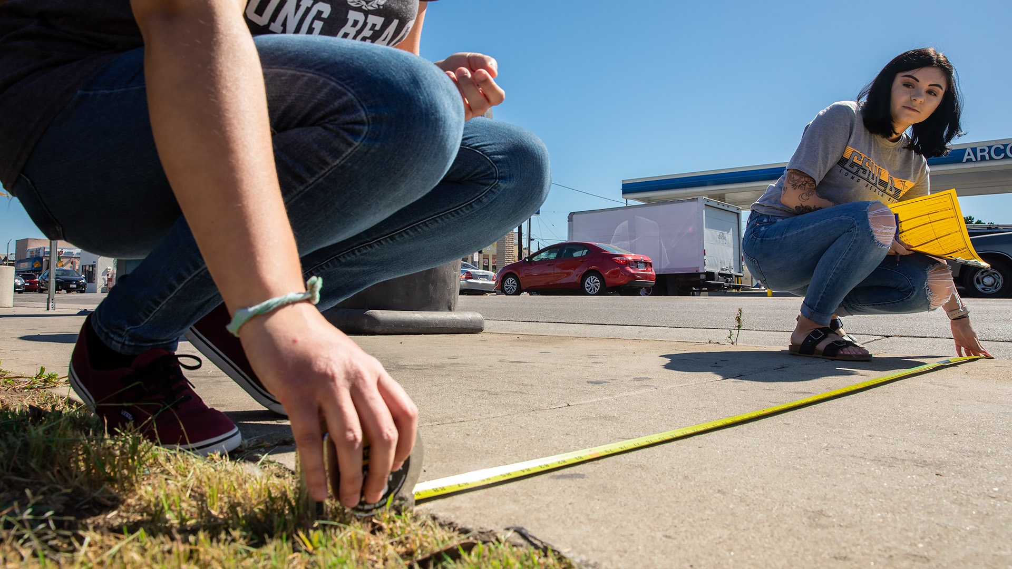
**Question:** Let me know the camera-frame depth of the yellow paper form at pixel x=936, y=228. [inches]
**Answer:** 79.0 inches.

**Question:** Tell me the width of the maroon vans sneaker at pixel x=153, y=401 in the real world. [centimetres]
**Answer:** 11.0 centimetres.

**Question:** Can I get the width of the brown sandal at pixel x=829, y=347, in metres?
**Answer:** 0.082 metres.

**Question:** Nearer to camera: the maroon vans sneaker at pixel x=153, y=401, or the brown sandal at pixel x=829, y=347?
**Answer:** The maroon vans sneaker.

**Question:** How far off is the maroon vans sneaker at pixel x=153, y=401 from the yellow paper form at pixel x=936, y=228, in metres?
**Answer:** 1.888 metres.

